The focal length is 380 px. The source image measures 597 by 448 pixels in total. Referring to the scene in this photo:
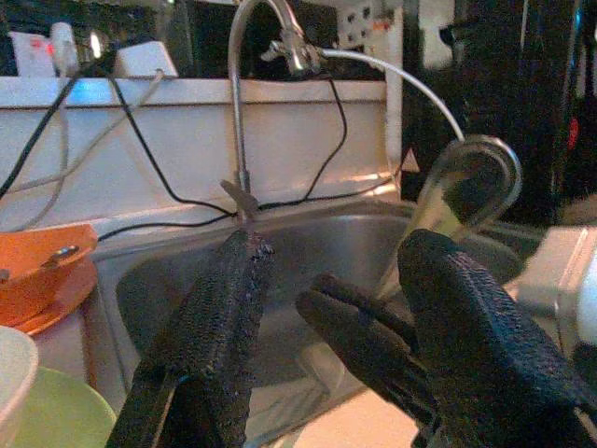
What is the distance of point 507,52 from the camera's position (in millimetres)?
524

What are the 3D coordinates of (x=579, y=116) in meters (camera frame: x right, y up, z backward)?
(0.390, 0.154, -0.526)

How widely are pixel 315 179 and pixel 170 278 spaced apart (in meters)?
0.345

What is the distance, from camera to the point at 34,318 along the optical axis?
331mm

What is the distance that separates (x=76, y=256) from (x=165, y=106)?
1.031 ft

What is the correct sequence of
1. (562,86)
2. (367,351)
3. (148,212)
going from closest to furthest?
(367,351) → (562,86) → (148,212)

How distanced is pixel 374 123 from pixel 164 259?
53.1 centimetres

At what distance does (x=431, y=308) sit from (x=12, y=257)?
0.465 m

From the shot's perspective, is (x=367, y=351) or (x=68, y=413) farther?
(x=68, y=413)

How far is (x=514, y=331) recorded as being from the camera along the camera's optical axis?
0.209 ft

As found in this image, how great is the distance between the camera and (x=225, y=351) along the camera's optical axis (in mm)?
63

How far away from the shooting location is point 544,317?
10.9cm

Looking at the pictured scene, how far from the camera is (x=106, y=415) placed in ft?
0.693

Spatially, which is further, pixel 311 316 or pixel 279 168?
pixel 279 168

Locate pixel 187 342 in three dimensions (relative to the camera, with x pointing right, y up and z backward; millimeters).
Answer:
(-19, -20, -64)

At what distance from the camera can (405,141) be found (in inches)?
27.88

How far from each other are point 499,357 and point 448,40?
0.649 meters

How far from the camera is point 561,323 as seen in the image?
0.106m

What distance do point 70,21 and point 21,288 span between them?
0.413m

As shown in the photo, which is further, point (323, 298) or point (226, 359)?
point (323, 298)

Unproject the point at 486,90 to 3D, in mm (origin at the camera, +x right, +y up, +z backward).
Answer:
(275, 203, -559)

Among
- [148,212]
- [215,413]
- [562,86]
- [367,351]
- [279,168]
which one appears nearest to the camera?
[215,413]

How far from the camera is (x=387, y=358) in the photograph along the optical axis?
0.145 metres
